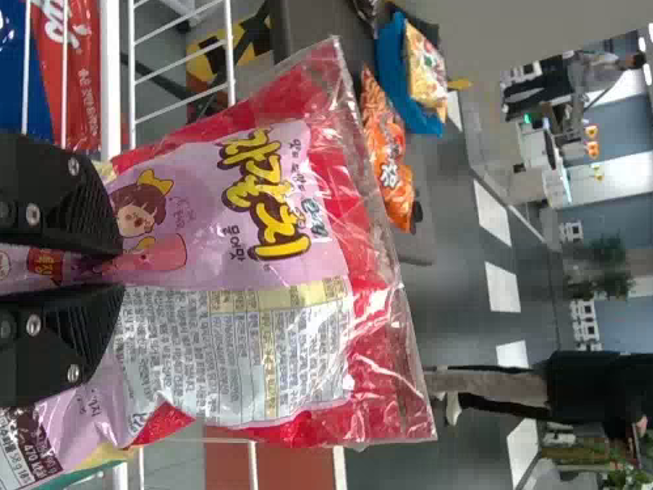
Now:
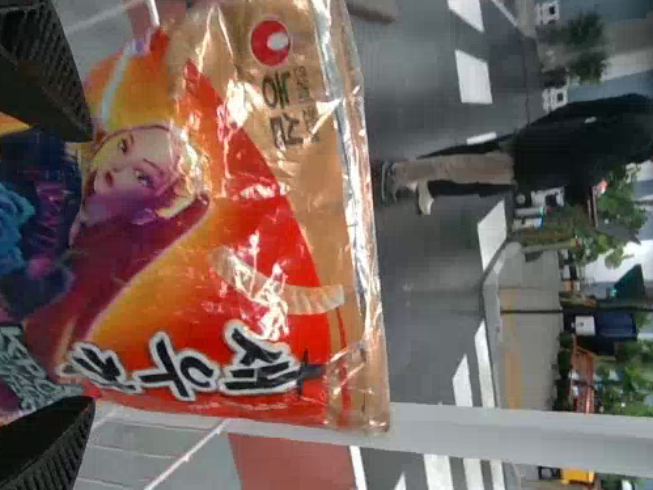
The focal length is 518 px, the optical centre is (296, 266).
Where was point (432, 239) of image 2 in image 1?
[459, 450]
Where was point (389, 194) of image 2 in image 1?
hidden
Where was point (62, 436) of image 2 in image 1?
on the gripper
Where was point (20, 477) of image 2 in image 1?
on the gripper
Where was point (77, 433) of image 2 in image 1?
on the gripper
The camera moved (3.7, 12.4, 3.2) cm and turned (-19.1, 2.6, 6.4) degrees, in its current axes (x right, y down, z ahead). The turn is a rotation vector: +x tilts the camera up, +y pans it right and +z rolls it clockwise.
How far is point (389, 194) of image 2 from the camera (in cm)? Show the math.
Match in image 1: hidden, so can't triangulate
Depth: about 332.5 cm
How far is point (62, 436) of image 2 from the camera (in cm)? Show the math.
Match in image 1: it moves with the camera, so can't triangulate
Depth: about 13.0 cm
